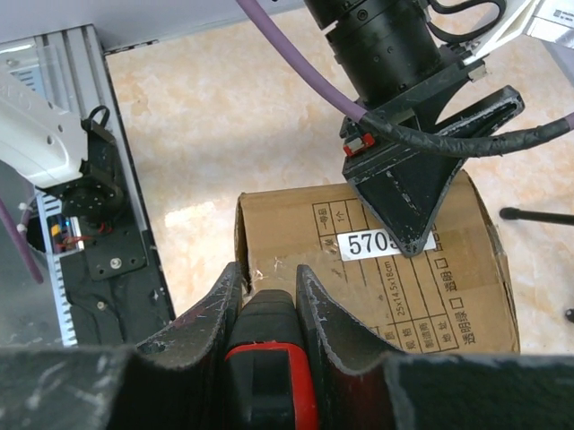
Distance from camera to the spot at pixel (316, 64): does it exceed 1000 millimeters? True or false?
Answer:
false
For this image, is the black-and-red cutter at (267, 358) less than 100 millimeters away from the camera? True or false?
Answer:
true
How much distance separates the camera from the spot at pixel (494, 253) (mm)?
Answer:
~280 millimeters
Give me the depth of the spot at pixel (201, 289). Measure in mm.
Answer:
~491 millimeters
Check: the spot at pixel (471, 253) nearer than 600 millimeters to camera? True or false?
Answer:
true
